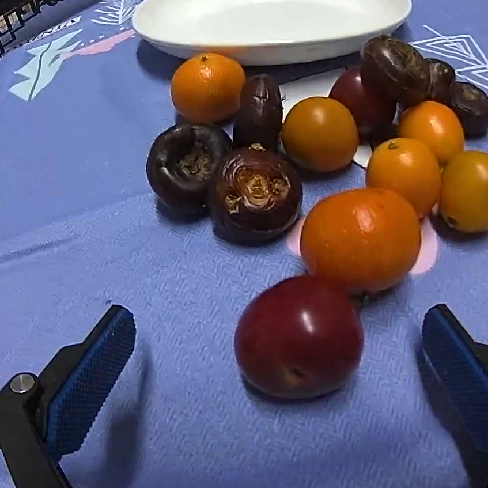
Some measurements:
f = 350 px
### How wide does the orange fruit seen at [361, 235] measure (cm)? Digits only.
4.2

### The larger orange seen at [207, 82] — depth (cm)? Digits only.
18.8

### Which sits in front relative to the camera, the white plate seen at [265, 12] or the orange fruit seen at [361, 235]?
orange fruit

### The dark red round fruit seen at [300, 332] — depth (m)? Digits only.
0.094

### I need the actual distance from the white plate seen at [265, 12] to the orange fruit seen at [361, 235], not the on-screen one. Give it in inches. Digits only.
11.4

